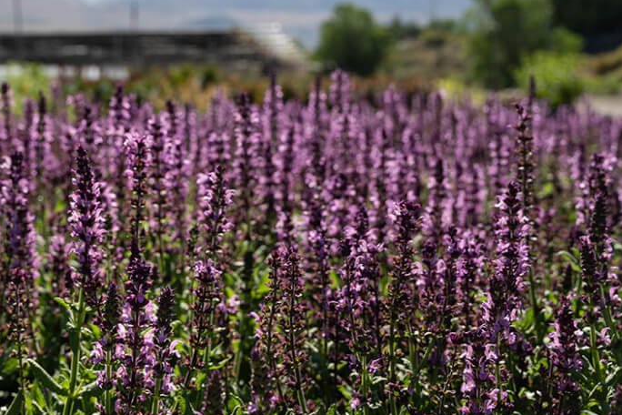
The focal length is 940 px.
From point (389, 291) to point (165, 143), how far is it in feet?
5.23

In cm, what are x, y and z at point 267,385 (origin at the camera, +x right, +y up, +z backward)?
(-15, -61, -323)

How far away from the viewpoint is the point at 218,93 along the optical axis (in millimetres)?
10078

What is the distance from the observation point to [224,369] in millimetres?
4696

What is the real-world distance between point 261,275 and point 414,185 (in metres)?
1.26

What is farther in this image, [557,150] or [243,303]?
[557,150]

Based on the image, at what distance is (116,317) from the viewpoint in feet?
11.8

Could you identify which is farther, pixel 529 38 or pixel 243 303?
pixel 529 38

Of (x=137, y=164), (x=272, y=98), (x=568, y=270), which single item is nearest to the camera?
(x=137, y=164)

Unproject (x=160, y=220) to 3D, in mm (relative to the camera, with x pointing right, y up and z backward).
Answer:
(-914, -80, -5667)

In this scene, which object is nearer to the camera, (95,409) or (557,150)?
(95,409)

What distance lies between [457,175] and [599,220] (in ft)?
10.1

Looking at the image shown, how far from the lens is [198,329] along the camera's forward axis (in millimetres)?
3893

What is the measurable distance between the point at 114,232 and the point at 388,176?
7.22 ft

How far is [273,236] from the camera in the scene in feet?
21.0

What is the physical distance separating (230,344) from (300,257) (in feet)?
2.81

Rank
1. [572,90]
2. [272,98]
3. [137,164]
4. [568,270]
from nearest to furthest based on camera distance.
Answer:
[137,164], [568,270], [272,98], [572,90]

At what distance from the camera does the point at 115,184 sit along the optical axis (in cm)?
638

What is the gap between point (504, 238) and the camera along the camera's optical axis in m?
4.56

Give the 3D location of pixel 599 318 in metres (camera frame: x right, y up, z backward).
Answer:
(1.49, -0.57, -5.06)

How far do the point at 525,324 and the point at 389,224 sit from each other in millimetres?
1047

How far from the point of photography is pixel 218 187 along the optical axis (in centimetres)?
427

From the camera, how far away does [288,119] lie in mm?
7762
